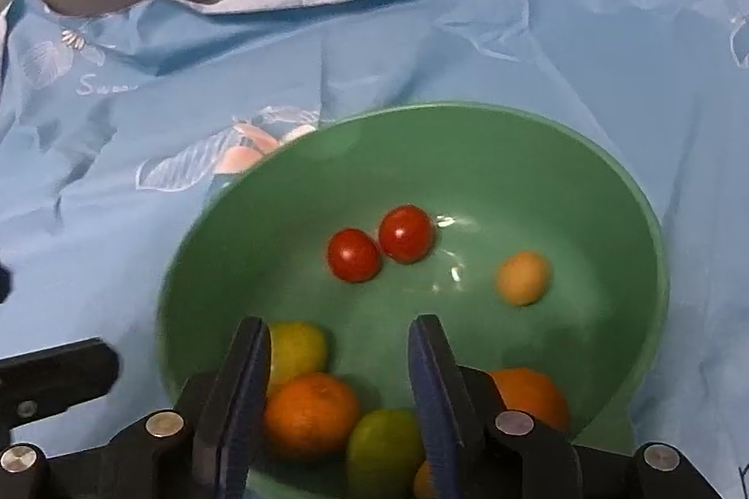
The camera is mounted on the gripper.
Do you know how wide the small tan round fruit near <522, 277> is? No need to be exact. Spell it out.
Three centimetres
Who is nearer to the camera, the yellow-green fruit near <300, 346> or the green fruit near <385, 449>?
The green fruit
What's the camera's distance to the small tan round fruit near <522, 277>? No need to be exact. Spell it out.
Twenty-one centimetres
What's the length of the vector from the green fruit near <385, 449> to the small tan round fruit near <522, 277>? No need to be exact. Spell it out.
Ten centimetres
